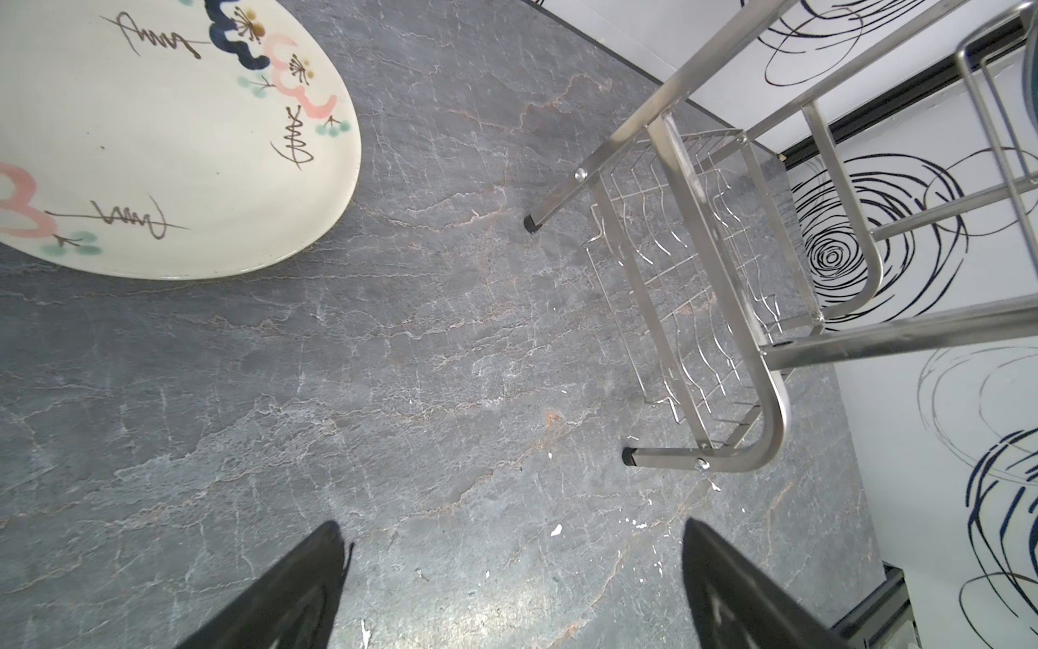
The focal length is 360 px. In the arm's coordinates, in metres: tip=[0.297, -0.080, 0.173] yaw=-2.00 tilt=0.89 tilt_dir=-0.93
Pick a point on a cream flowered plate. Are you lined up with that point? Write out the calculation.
Cream flowered plate: at (181, 138)
Where the gripper would land if lowered vertically: (379, 483)
Gap right in the image ~ -0.129 m
Gap up in the image ~ 0.184 m
Image right, in the arm's axes = (cos(yaw), sin(yaw)) = (cos(-2.00), sin(-2.00)) = (-0.416, -0.909)
Image up, in the arm's axes = (-sin(yaw), cos(yaw)) = (0.909, -0.416)
Move = gap right * image right + gap up * image up = -0.129 * (-0.416, -0.909) + 0.184 * (0.909, -0.416) = (0.221, 0.041) m
Goal = tip + move = (0.297, -0.080) + (0.221, 0.041) = (0.518, -0.039) m
Length of the move = sqrt(0.221**2 + 0.041**2) = 0.225 m
Lined up (within 0.02 m)? 0.225 >= 0.02, so no
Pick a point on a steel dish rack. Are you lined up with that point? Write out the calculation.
Steel dish rack: at (697, 312)
Where the gripper would land if lowered vertically: (379, 483)
Gap right in the image ~ 0.371 m
Gap up in the image ~ 0.169 m
Image right, in the arm's axes = (cos(yaw), sin(yaw)) = (cos(-2.00), sin(-2.00)) = (-0.416, -0.909)
Image up, in the arm's axes = (-sin(yaw), cos(yaw)) = (0.909, -0.416)
Move = gap right * image right + gap up * image up = 0.371 * (-0.416, -0.909) + 0.169 * (0.909, -0.416) = (-0.001, -0.408) m
Goal = tip + move = (0.297, -0.080) + (-0.001, -0.408) = (0.296, -0.488) m
Length of the move = sqrt((-0.001)**2 + (-0.408)**2) = 0.408 m
Lined up (within 0.02 m)? 0.408 >= 0.02, so no
